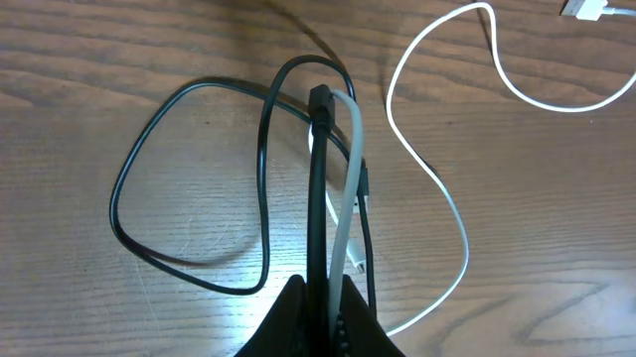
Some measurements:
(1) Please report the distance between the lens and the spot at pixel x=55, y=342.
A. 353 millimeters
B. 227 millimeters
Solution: B.
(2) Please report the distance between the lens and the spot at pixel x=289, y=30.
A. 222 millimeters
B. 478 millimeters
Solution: A.
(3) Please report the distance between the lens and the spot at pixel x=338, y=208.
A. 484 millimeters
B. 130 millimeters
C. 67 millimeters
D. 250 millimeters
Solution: D.
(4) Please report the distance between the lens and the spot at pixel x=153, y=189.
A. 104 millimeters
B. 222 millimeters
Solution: B.
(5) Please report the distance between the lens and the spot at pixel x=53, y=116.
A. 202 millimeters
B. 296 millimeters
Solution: A.
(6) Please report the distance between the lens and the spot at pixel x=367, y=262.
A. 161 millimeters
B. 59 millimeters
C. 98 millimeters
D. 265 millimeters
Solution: D.
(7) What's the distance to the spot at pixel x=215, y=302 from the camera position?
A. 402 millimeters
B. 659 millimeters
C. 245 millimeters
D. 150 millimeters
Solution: C.
